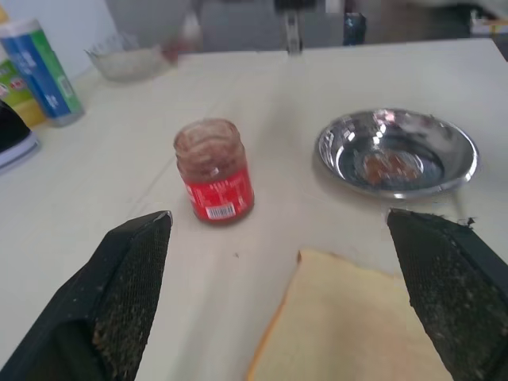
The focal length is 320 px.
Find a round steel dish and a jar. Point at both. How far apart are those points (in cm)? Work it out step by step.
Round steel dish: at (389, 152), depth: about 30.6 cm
Jar: at (210, 150), depth: about 23.4 cm
Offset in the image plane: about 16.5 cm
Depth offset = 30.6 - 23.4 = 7.2 cm
Distance = sqrt(offset in the image plane^2 + depth offset^2) = sqrt(16.5^2 + 7.2^2) = 18.0 cm
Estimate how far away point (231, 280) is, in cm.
22.9
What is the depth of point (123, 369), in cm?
6.4
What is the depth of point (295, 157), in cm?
32.4
